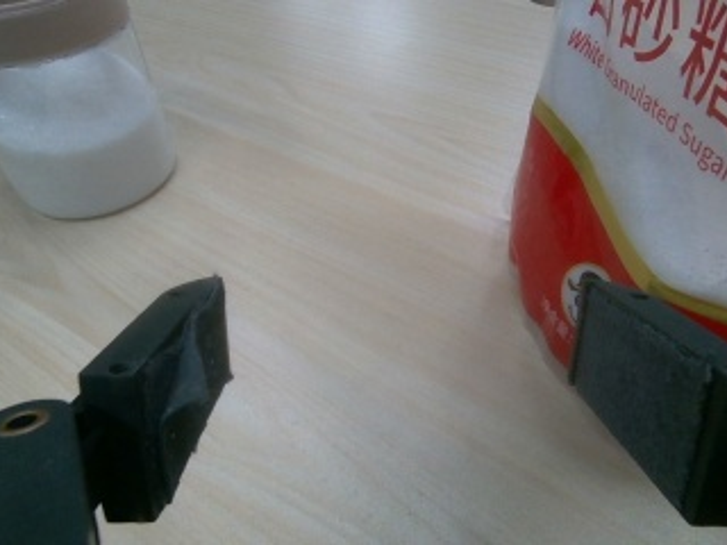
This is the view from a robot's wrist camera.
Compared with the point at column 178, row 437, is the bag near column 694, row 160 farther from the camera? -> yes
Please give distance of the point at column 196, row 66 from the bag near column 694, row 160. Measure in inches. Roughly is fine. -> approx. 13in
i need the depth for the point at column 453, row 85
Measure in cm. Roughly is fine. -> approx. 32cm
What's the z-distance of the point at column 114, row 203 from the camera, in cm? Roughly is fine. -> approx. 23cm
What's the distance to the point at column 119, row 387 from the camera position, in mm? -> approx. 64mm
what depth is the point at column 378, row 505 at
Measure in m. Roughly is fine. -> approx. 0.14m
